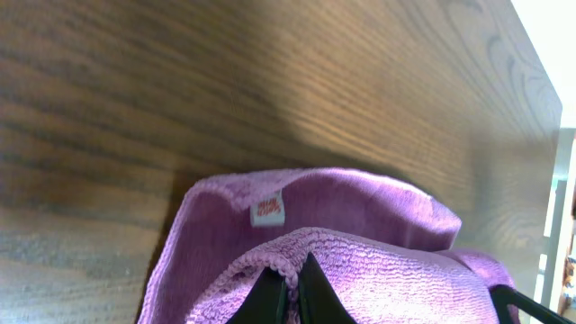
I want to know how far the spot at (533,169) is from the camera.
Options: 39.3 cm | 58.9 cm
58.9 cm
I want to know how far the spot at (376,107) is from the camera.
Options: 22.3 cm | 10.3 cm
22.3 cm
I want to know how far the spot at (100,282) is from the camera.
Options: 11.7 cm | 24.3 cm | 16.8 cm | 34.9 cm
11.7 cm
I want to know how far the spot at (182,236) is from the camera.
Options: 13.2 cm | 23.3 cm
13.2 cm
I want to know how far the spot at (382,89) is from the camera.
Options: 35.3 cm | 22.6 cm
22.6 cm
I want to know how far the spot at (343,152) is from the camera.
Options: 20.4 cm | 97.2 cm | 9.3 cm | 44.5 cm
20.4 cm
